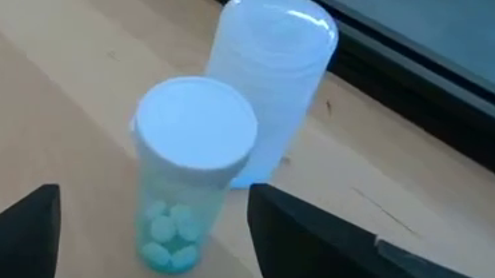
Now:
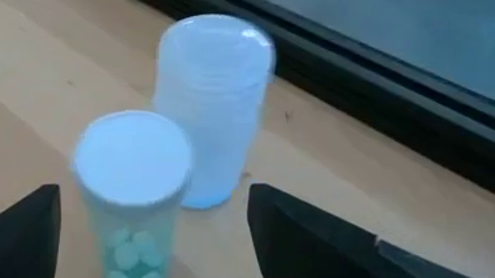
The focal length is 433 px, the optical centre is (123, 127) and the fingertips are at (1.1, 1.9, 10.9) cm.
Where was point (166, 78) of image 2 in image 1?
[223, 51]
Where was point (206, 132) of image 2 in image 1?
[264, 108]
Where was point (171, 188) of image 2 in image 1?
[233, 158]
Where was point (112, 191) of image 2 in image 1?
[174, 153]
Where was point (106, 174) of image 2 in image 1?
[168, 136]
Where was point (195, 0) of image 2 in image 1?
out of view
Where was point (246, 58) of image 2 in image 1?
[308, 36]
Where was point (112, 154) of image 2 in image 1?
[175, 118]
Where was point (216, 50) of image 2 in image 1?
[279, 26]
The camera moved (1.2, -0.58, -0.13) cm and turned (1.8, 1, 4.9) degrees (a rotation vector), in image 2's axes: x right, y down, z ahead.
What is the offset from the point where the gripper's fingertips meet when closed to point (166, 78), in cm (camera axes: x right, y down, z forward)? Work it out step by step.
Match in image 1: (223, 51)
Lens distortion: small
Without the rotation = (223, 51) rotated by (-1.8, -1, -4.9) degrees = (208, 57)
Disparity in x = 208 - 166 = 42 px
Pixels from centre = 208 - 123 = 85 px
Depth = (focal length * move right - pixels from centre * move ahead) / disparity = (433 * 1.2 - 85 * (-0.13)) / 42 = (519.6 - (-11.05)) / 42 = 530.65 / 42 = 12.6 cm
Right of the camera = (x - centre x) * depth / focal length = (166 - 123) * 12.6 / 433 = 1.3 cm
Down from the camera = (y - centre y) * depth / focal length = (78 - 127) * 12.6 / 433 = -1.4 cm
Offset = (right, down, depth) - fingertips = (1.3, -1.4, 12.6) - (1.1, 1.9, 10.9) = (0.2, -3.3, 1.7) cm
Between the fingers? no
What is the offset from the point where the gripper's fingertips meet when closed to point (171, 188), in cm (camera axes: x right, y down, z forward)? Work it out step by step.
Match in image 1: (233, 158)
Lens distortion: small
Without the rotation = (233, 158) rotated by (-1.8, -1, -4.9) degrees = (228, 162)
Disparity in x = 228 - 171 = 57 px
Pixels from centre = 228 - 123 = 105 px
Depth = (focal length * move right - pixels from centre * move ahead) / disparity = (433 * 1.2 - 105 * (-0.13)) / 57 = (519.6 - (-13.65)) / 57 = 533.25 / 57 = 9.4 cm
Right of the camera = (x - centre x) * depth / focal length = (171 - 123) * 9.4 / 433 = 1.0 cm
Down from the camera = (y - centre y) * depth / focal length = (188 - 127) * 9.4 / 433 = 1.3 cm
Offset = (right, down, depth) - fingertips = (1.0, 1.3, 9.4) - (1.1, 1.9, 10.9) = (-0.1, -0.6, -1.5) cm
Between the fingers? maybe
